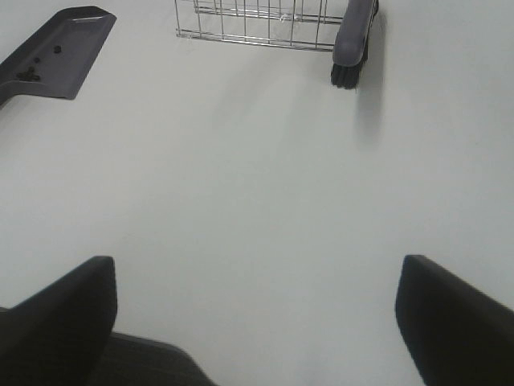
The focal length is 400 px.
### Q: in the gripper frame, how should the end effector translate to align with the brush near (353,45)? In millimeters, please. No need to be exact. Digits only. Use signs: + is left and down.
(-92, -55)

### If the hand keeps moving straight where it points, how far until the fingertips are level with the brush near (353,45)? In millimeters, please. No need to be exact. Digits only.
276

